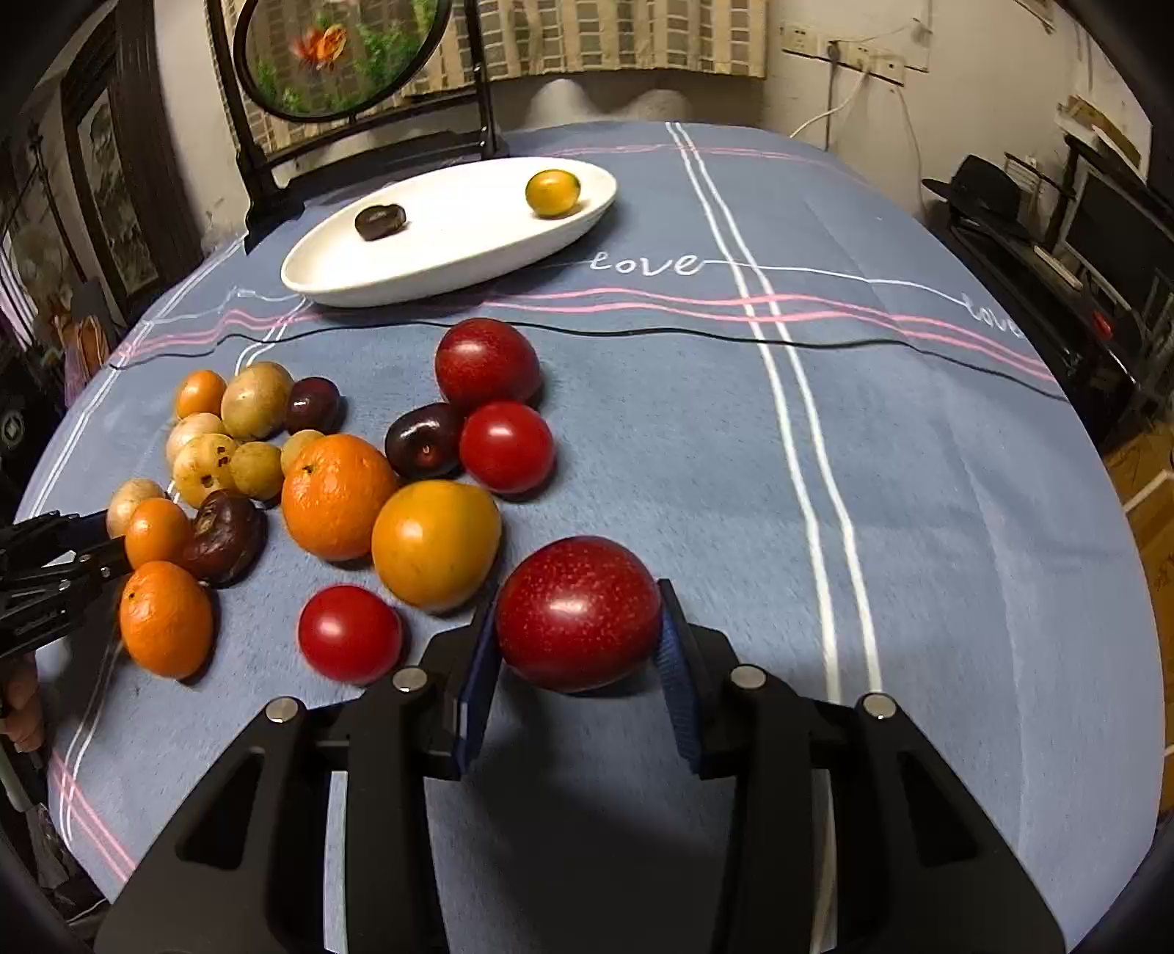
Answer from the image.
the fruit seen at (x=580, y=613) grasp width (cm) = 3.8
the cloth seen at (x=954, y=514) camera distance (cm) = 12.8
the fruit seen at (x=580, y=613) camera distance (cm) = 9.1
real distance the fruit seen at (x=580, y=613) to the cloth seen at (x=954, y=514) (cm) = 14.8
